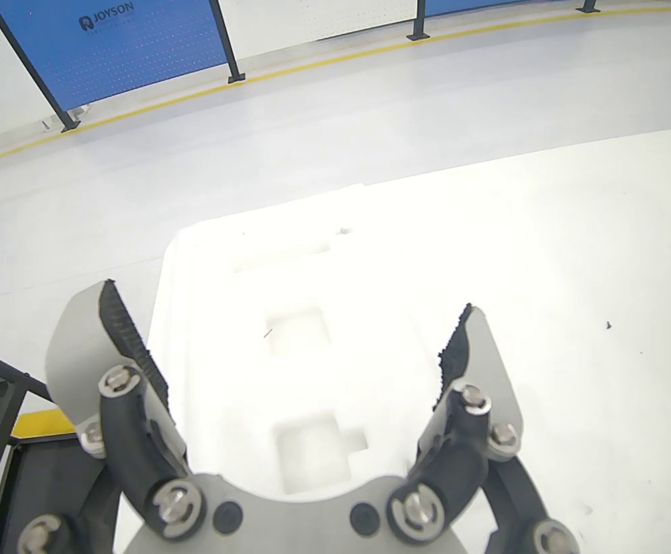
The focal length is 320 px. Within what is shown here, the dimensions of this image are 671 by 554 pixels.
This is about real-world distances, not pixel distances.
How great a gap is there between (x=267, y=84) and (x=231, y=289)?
2548 mm

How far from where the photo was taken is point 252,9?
2202mm

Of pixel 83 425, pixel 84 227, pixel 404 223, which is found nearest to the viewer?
pixel 83 425

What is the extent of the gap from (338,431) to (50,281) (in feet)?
5.558

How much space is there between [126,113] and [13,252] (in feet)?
4.956

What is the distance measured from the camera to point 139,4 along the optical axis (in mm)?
2013

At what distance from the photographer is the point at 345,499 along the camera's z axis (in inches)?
2.32

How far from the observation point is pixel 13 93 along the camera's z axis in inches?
84.20

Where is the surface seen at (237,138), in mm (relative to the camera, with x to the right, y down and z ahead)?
(-574, -818, 1868)

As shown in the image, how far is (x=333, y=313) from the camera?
243 millimetres

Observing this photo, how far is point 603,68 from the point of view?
193.2 centimetres

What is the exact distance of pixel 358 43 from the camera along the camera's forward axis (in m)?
2.560

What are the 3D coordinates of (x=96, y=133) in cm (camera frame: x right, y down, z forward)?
(-181.4, -110.5, 224.6)

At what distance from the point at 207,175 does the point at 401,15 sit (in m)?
1.966

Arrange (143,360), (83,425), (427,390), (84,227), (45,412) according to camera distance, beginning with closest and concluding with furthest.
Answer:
(83,425), (143,360), (427,390), (45,412), (84,227)

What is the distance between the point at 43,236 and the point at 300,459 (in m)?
2.039

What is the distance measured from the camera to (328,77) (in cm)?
225.3

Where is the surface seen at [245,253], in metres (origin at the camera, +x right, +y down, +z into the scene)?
(-0.081, -0.021, 0.285)

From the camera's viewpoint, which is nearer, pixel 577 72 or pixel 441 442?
pixel 441 442

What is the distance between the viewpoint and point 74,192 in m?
1.739

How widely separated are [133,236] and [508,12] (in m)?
3.243

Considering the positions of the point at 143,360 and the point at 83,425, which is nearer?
the point at 83,425

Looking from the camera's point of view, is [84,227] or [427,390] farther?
[84,227]
